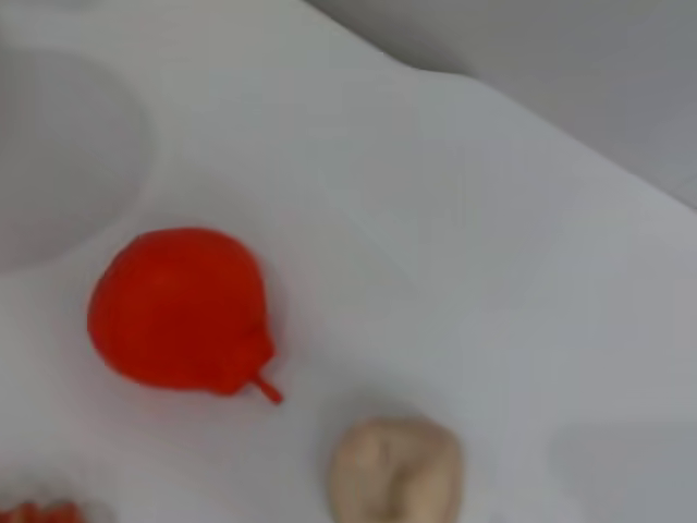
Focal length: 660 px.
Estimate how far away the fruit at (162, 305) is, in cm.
32.3
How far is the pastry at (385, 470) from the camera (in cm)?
32.0
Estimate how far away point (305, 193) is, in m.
0.406
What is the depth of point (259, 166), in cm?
41.0
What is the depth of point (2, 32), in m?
0.430
